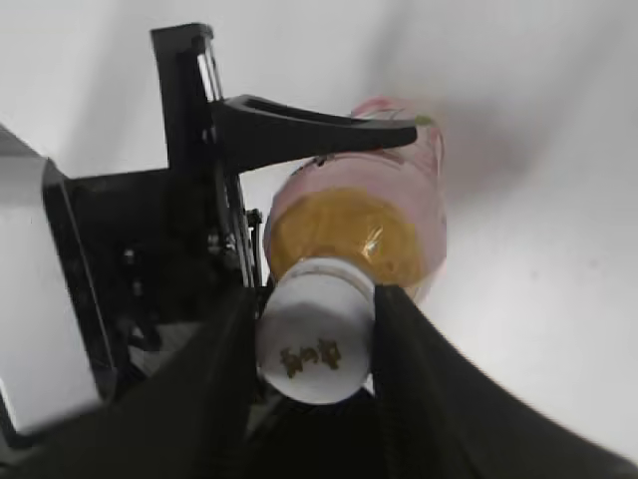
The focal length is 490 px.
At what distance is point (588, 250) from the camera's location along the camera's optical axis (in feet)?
0.935

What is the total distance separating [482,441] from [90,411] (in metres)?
0.118

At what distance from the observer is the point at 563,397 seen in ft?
0.975

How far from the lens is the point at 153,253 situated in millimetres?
185

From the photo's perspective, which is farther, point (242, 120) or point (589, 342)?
point (589, 342)

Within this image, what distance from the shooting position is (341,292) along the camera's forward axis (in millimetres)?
114

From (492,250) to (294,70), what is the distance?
191mm

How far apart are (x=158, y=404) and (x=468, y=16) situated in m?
0.299

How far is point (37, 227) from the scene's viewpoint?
11.7 centimetres

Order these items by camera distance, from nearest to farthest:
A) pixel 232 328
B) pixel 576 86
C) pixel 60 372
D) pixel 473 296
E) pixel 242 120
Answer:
pixel 232 328 → pixel 60 372 → pixel 242 120 → pixel 576 86 → pixel 473 296

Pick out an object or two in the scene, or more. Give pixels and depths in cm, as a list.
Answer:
- dark logo (332, 353): 11.3 cm

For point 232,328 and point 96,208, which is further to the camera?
point 96,208

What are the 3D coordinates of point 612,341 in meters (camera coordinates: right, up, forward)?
(0.167, -0.069, 0.283)

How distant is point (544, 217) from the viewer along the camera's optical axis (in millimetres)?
295

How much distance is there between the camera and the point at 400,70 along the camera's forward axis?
12.86 inches

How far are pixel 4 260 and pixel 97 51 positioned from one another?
1.348 ft

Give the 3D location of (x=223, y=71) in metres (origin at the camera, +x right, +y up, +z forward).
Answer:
(-0.078, 0.121, 0.395)

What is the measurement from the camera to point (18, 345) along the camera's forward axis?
12.6 cm
